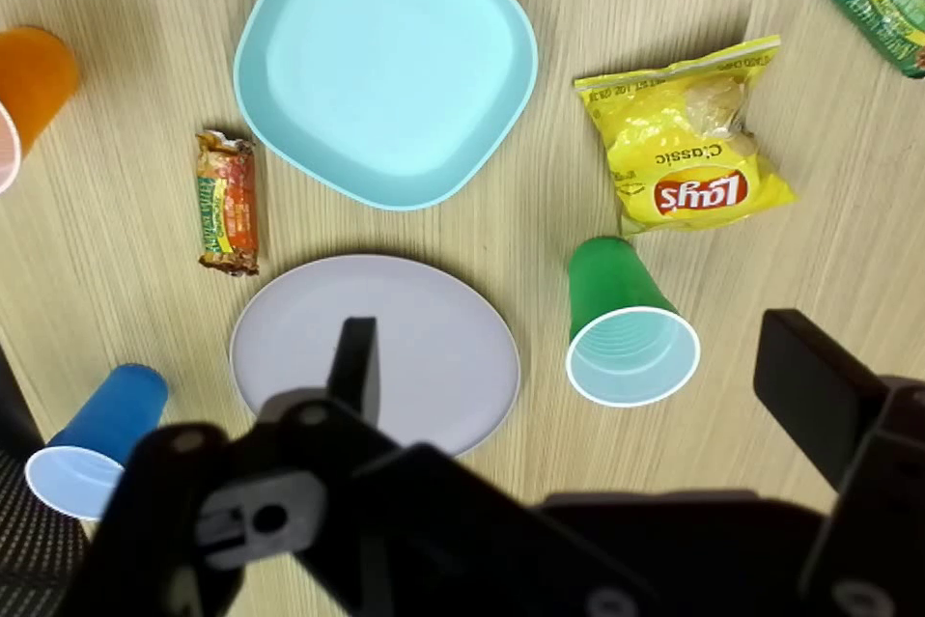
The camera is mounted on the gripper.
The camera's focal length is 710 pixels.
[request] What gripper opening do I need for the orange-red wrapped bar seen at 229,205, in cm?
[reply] My estimate is 4.3 centimeters.
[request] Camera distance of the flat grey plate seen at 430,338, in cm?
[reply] 63.5 centimeters, roughly.
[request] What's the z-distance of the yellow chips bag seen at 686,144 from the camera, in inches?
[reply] 18.8 inches or so.
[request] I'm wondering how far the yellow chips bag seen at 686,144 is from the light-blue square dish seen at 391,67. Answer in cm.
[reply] Somewhere around 21.0 centimeters.
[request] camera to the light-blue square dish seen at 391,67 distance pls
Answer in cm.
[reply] Depth: 50.2 centimeters.
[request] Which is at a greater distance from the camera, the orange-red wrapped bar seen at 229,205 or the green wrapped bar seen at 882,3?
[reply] The orange-red wrapped bar sits farther back.
